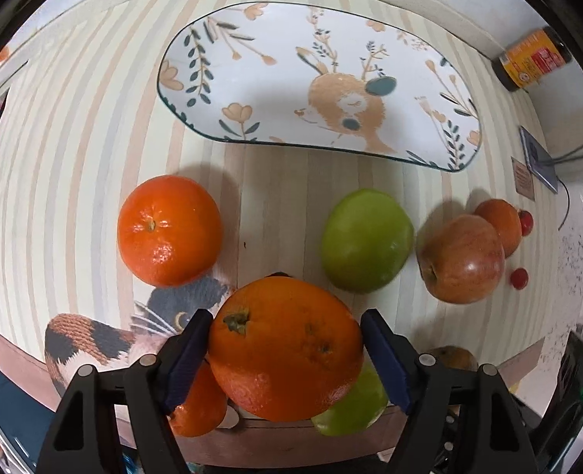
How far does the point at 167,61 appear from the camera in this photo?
123 millimetres

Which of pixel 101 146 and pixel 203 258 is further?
pixel 101 146

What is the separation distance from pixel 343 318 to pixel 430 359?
43 mm

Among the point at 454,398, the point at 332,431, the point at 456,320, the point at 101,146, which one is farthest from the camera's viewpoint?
the point at 456,320

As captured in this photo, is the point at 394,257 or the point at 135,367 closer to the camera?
the point at 135,367

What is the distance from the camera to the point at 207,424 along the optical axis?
109mm

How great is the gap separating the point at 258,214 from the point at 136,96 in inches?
6.07

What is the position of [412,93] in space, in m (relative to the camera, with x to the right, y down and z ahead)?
(0.111, -0.132, 0.168)

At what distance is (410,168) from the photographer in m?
0.17

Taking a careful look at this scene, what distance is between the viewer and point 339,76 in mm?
160

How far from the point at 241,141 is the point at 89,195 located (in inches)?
5.39

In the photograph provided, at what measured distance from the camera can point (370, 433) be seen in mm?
165

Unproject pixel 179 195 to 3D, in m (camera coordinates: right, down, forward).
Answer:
(-0.055, -0.021, 0.108)

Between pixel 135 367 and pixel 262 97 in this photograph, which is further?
pixel 262 97

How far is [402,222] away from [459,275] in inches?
2.26

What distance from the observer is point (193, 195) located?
0.11m

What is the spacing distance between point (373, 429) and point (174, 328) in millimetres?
207

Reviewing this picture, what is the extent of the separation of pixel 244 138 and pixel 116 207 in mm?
111

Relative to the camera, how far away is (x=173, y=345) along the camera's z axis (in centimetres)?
7.7

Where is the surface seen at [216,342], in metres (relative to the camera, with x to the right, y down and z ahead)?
(-0.032, 0.045, 0.091)

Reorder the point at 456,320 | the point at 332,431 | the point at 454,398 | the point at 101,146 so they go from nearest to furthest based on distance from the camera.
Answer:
the point at 454,398, the point at 332,431, the point at 101,146, the point at 456,320

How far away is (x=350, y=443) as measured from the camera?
0.532 feet

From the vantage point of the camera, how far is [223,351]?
0.287 ft
